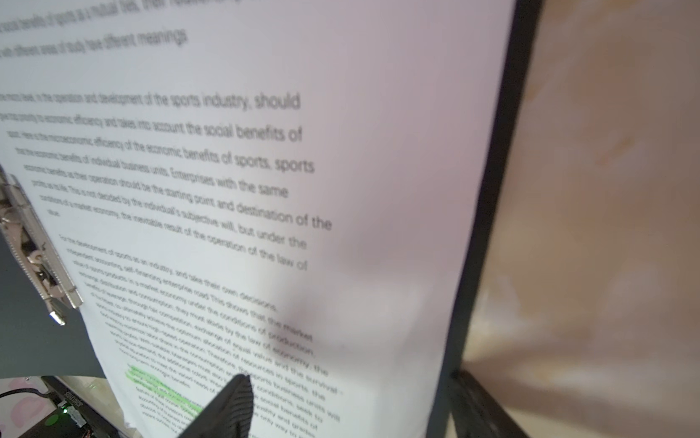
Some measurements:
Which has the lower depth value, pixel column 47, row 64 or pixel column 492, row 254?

Pixel column 492, row 254, it seems.

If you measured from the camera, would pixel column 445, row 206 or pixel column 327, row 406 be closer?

The nearer one is pixel column 445, row 206.

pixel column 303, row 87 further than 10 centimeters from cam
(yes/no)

no

